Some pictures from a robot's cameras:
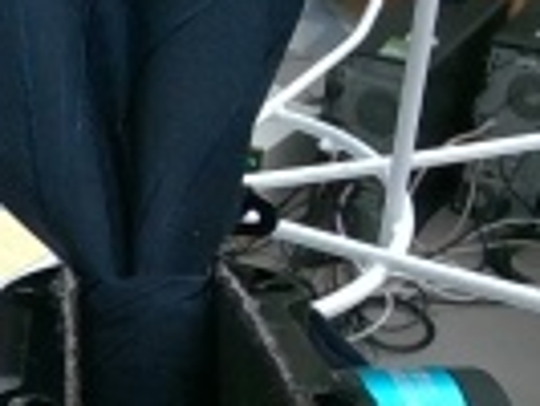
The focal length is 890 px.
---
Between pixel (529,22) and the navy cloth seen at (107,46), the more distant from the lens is pixel (529,22).
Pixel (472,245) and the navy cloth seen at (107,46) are 1.6 metres apart.
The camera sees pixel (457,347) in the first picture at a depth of 1.5 metres.
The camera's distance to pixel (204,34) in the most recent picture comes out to 0.1 metres.
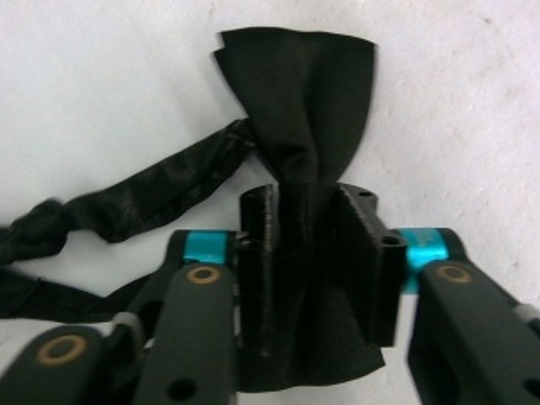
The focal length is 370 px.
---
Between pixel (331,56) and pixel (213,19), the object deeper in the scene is pixel (213,19).
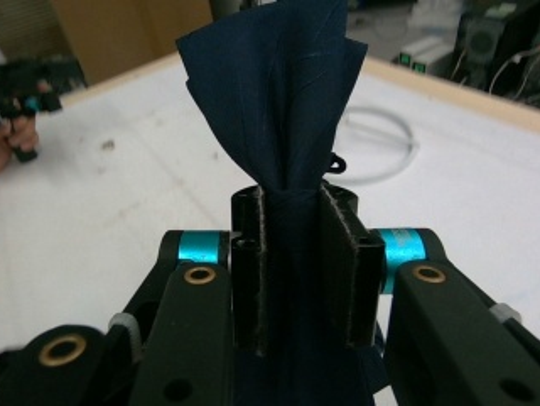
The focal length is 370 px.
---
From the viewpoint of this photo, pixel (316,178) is 0.1 metres away.
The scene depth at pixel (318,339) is 0.1 metres.
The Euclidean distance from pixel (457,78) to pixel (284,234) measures 1.7 metres.
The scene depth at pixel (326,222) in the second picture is 0.1 metres.
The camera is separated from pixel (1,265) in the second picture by 0.1 metres.
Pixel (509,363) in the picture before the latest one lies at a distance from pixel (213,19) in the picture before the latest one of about 0.1 metres.
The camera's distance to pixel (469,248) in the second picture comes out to 0.1 metres.
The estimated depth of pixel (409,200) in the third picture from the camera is 0.3 metres.
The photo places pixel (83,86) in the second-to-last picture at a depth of 0.1 metres.
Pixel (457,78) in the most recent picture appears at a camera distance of 1.5 metres.
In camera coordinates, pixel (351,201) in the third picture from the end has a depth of 1.7 metres.
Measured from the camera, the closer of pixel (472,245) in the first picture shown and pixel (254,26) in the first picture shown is pixel (254,26) in the first picture shown.
